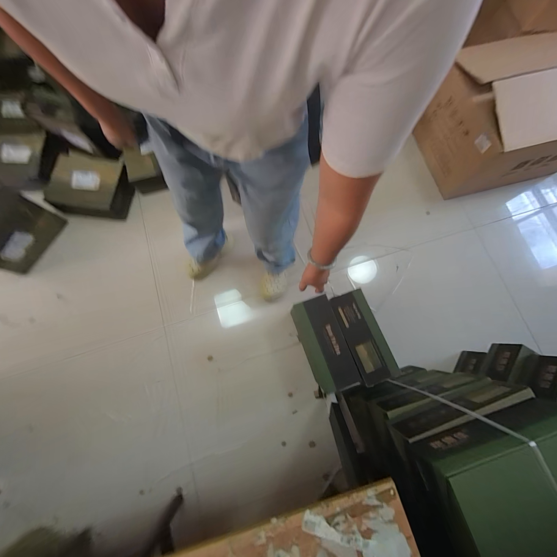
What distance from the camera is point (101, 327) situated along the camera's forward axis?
1288 millimetres

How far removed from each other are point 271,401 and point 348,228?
0.910 meters

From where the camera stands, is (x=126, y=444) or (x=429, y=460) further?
(x=126, y=444)

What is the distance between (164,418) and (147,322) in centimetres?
48.5

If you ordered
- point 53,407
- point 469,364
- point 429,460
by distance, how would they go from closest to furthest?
1. point 429,460
2. point 469,364
3. point 53,407

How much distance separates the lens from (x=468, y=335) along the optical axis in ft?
4.247

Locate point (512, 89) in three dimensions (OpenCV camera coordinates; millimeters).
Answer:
(1154, -935, 1199)

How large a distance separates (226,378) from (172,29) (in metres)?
1.110

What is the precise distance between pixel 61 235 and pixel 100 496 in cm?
119.2

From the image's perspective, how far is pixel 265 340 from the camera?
3.660 ft

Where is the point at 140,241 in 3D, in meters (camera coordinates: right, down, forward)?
(-0.730, -0.197, 1.279)

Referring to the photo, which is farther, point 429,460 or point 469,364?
point 469,364

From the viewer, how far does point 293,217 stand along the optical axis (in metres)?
0.798

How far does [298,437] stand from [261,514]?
0.922ft

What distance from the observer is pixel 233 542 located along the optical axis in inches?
13.17

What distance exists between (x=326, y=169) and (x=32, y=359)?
1.556 meters

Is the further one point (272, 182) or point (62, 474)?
point (62, 474)

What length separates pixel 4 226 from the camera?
41.31 inches

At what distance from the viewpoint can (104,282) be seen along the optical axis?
4.291 feet

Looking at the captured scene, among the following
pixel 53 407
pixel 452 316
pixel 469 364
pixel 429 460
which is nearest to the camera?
pixel 429 460

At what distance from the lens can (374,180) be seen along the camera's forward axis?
325 millimetres

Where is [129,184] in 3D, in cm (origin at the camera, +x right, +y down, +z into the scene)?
(-75.0, -47.4, 121.8)

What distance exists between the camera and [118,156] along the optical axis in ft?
4.029
